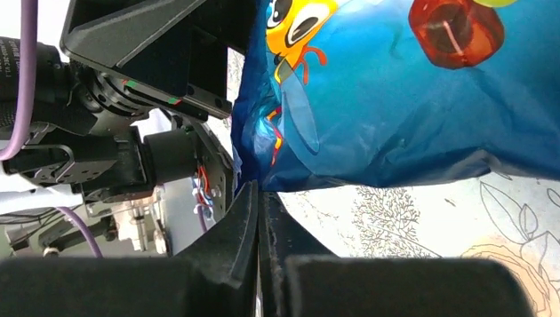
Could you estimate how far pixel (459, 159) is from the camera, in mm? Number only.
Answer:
116
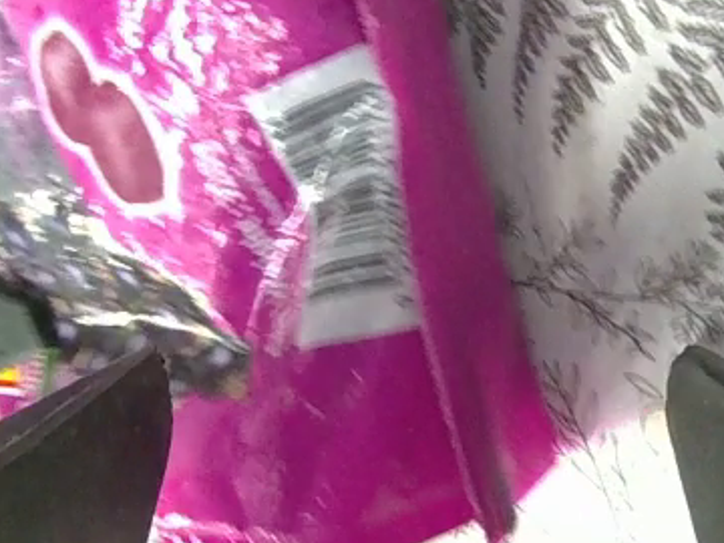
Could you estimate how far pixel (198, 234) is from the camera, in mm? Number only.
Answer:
159
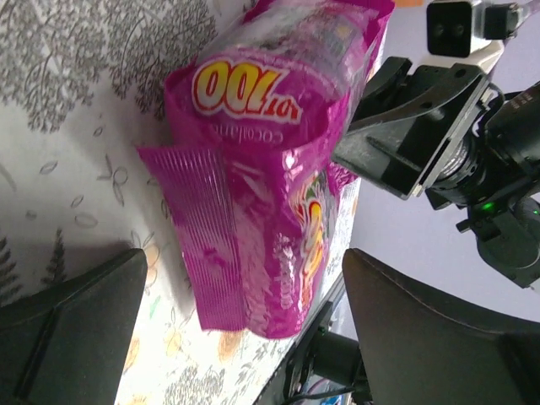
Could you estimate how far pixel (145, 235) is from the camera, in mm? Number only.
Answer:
151
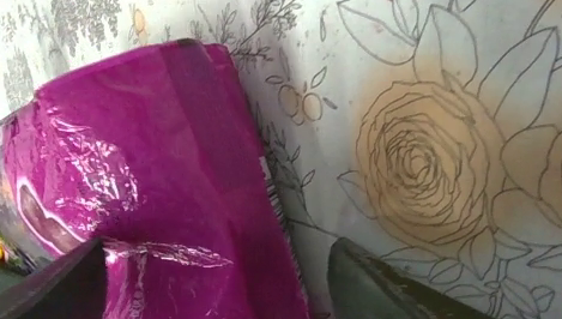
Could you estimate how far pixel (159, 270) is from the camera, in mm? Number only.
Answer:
136
